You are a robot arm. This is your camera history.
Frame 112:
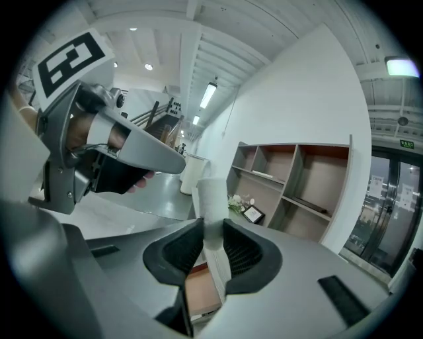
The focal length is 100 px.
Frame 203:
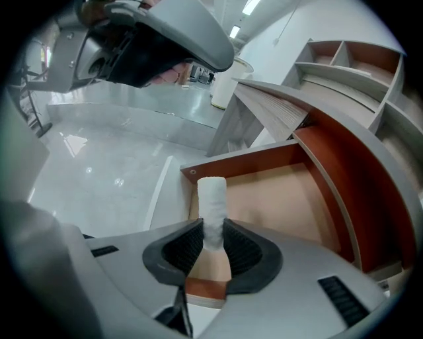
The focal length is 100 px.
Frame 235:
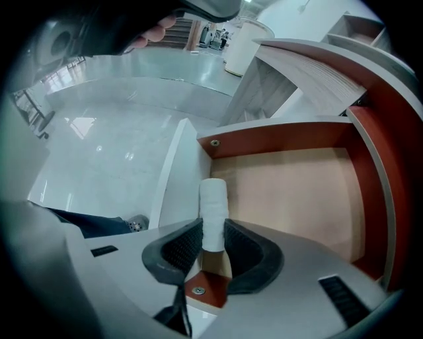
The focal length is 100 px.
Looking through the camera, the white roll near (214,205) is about 11.1 cm away.
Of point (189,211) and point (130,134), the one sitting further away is point (130,134).
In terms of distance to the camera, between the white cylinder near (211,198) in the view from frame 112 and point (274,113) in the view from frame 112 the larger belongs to point (274,113) in the view from frame 112.
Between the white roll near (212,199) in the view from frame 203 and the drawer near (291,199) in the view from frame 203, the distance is 13.0 cm.
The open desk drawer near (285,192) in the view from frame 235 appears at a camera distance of 11.2 cm.
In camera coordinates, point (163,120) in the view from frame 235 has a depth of 72.3 cm.
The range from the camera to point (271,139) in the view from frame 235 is 11.6 cm.
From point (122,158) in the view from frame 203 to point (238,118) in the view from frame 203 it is 97.5 cm.
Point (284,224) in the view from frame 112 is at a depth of 47.0 cm.
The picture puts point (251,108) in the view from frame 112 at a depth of 118.8 cm.
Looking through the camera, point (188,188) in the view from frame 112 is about 180.5 cm away.
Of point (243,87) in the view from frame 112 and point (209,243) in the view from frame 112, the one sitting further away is point (243,87) in the view from frame 112.
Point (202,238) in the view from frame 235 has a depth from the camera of 10.4 cm.
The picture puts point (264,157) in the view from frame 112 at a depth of 72.3 cm.
